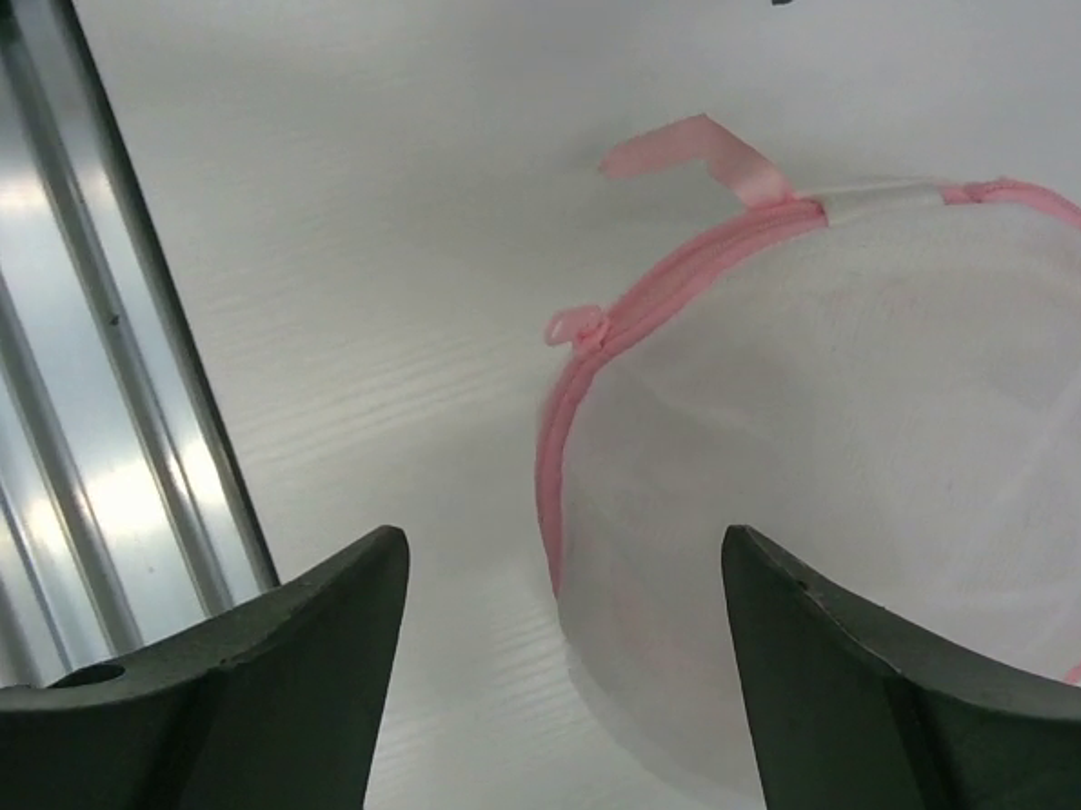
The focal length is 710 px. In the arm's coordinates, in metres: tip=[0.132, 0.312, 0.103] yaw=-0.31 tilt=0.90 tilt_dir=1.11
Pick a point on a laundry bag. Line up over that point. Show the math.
Laundry bag: pixel (898, 376)
Where the gripper would land: (514, 505)
Offset right in the picture ≈ 0.139 m
Offset up in the picture ≈ 0.047 m
Picture right, in the arm's axes = (cos(yaw), sin(yaw)) = (cos(-0.31), sin(-0.31)) = (0.952, -0.305)
Picture up, in the arm's axes = (-sin(yaw), cos(yaw)) = (0.305, 0.952)
Move = offset right × picture right + offset up × picture up = 0.139 × (0.952, -0.305) + 0.047 × (0.305, 0.952) = (0.147, 0.002) m
New position = tip + move = (0.132, 0.312) + (0.147, 0.002) = (0.279, 0.314) m
Length of the move = √(0.147² + 0.002²) = 0.147 m
Lined up to begin with (within 0.02 m)? 0.147 ≥ 0.02, so no
